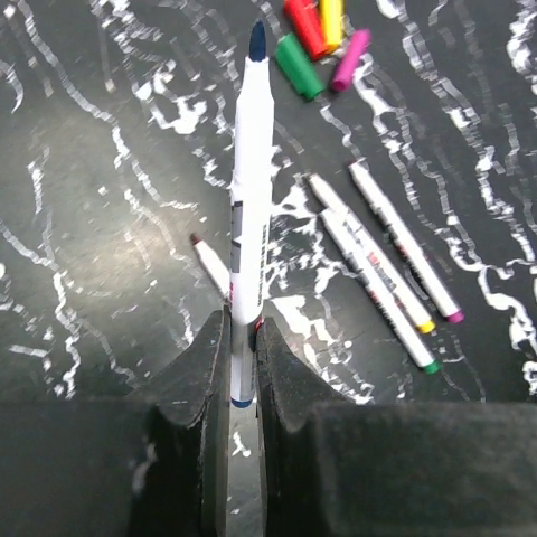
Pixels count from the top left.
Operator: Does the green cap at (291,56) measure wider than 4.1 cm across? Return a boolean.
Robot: false
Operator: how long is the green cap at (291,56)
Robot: That's around 4.2 cm.
